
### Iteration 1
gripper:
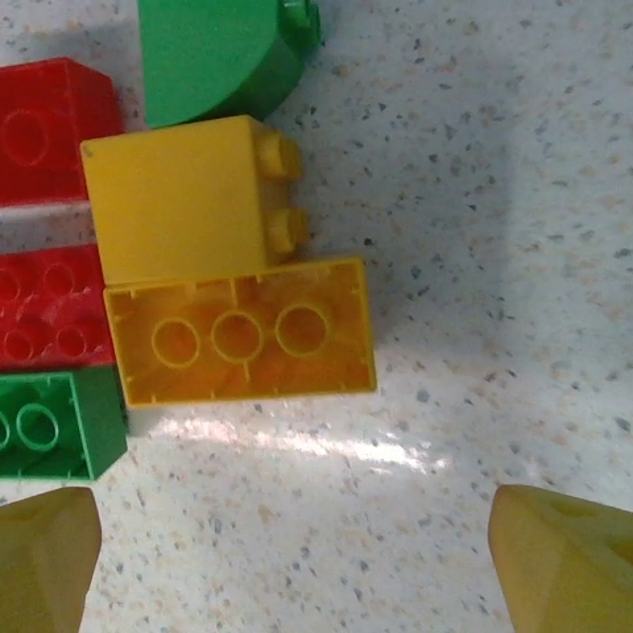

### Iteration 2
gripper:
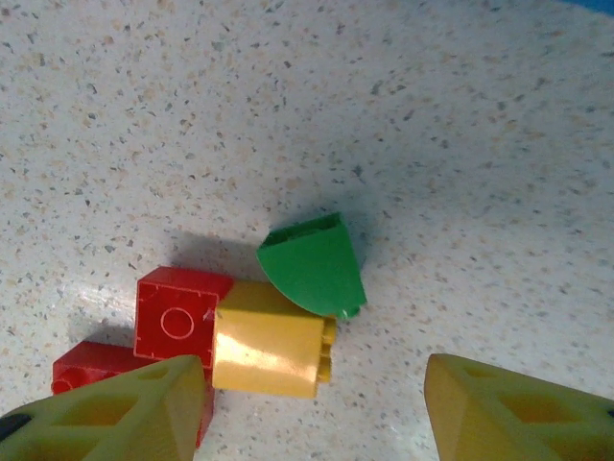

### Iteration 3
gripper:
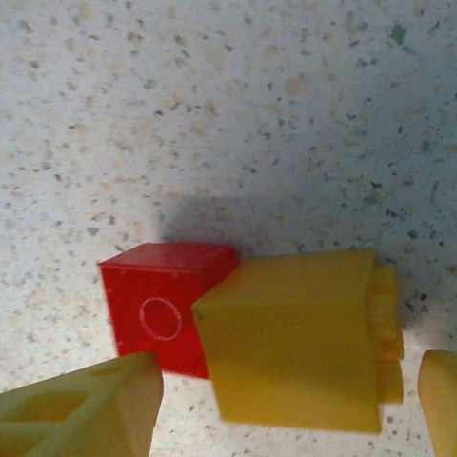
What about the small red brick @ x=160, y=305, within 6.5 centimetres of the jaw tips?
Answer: Yes
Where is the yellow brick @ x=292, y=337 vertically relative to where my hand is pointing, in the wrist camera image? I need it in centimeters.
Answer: 1.8 centimetres up
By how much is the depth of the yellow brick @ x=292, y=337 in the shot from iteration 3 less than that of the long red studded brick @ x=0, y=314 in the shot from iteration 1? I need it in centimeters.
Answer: 6.0 centimetres
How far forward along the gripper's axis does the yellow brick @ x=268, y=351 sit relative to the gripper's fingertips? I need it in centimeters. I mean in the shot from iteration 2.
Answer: 3.3 centimetres
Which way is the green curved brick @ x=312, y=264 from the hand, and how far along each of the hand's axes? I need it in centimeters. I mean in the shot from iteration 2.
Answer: 0.0 centimetres to the left; 0.8 centimetres up; 3.9 centimetres forward
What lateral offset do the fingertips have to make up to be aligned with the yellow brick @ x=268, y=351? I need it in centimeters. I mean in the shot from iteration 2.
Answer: 1.6 centimetres to the left
